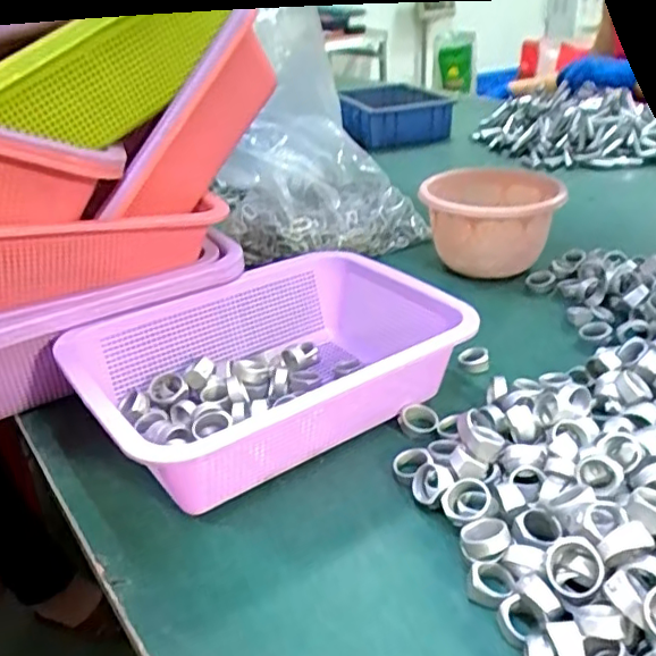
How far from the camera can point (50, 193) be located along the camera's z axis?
0.455 meters

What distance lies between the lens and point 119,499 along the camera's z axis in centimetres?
43.0

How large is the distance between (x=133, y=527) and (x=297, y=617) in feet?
0.427

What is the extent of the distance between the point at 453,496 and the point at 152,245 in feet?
0.971

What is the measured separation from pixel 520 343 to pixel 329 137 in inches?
14.88

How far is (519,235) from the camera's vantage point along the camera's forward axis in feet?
2.176

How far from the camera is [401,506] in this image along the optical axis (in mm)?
412

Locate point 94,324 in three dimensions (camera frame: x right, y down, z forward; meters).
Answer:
(-0.172, -0.003, 0.482)

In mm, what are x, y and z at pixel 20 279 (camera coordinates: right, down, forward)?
(-231, -36, 493)

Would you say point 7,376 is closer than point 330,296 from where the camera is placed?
Yes

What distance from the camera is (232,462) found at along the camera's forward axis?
0.378 m

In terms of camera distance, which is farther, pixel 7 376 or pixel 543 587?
pixel 7 376

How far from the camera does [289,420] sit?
383mm

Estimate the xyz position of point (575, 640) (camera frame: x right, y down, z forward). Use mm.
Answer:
(112, 141, 296)

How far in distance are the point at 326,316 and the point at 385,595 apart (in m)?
0.295

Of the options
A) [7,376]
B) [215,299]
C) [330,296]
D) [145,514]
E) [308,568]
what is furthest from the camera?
[330,296]

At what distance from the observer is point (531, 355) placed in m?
0.555

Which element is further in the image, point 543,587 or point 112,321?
point 112,321

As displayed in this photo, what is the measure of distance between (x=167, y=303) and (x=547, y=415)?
29.4 cm

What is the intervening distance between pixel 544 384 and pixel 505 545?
0.192 meters

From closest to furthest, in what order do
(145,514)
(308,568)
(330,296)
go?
1. (308,568)
2. (145,514)
3. (330,296)

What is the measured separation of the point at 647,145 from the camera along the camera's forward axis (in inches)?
40.91

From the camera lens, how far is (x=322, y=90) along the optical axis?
0.796m
